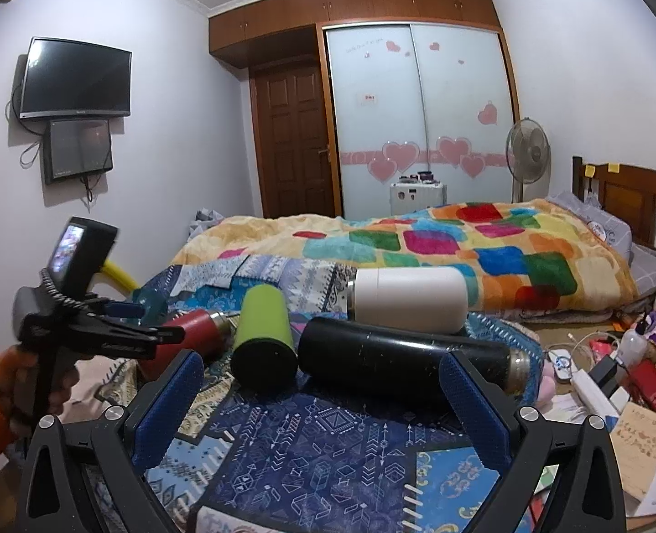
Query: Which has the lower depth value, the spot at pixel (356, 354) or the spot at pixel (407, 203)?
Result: the spot at pixel (356, 354)
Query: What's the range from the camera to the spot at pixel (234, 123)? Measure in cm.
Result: 246 centimetres
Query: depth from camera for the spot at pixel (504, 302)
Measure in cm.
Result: 58 centimetres
